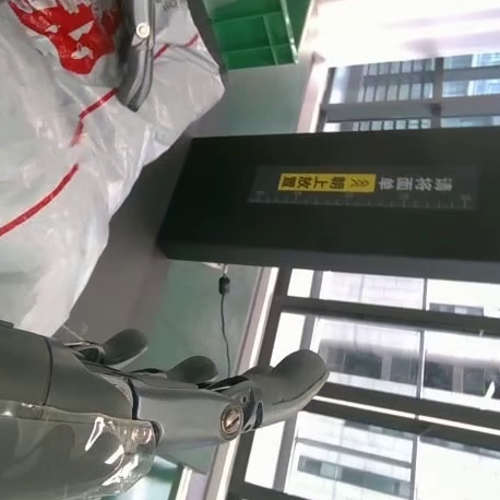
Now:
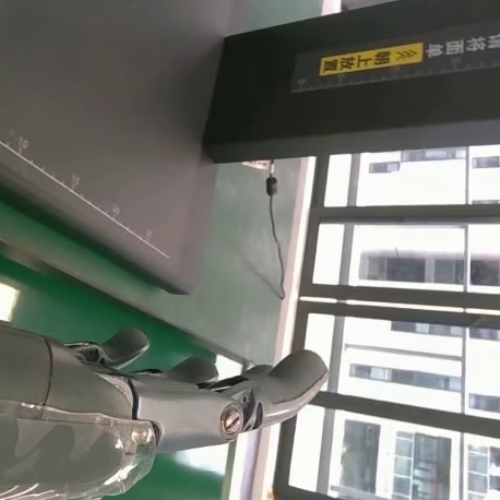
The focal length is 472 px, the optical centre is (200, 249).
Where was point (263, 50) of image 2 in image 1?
[228, 157]
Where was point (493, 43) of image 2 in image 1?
[439, 185]
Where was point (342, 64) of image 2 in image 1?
[299, 183]
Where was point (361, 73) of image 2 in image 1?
[317, 194]
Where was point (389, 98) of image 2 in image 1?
[341, 222]
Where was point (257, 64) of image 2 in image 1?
[220, 170]
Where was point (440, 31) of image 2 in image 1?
[392, 166]
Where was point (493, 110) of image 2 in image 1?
[437, 249]
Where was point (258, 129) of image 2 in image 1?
[213, 233]
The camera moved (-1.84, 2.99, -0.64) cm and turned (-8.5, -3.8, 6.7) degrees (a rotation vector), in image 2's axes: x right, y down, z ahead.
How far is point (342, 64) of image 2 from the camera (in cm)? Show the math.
Match in image 1: (299, 183)
Lens distortion: small
With the camera's turn undone = (299, 183) rotated by (8.5, 3.8, -6.7) degrees = (323, 94)
Shift in y = 94 - 64 = 30 px
Pixels from centre = 94 - 249 = -155 px
Depth = (focal length * move down - pixels from centre * move ahead) / shift = (472 * 2.99 - (-155) * (-0.64)) / 30 = (1411.28 - 99.2) / 30 = 1312.08 / 30 = 43.7 cm
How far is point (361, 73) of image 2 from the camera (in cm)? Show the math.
Match in image 1: (317, 194)
Lens distortion: small
With the camera's turn undone = (317, 194) rotated by (8.5, 3.8, -6.7) degrees = (343, 104)
Shift in y = 104 - 73 = 31 px
Pixels from centre = 104 - 249 = -145 px
Depth = (focal length * move down - pixels from centre * move ahead) / shift = (472 * 2.99 - (-145) * (-0.64)) / 31 = (1411.28 - 92.8) / 31 = 1318.48 / 31 = 42.5 cm
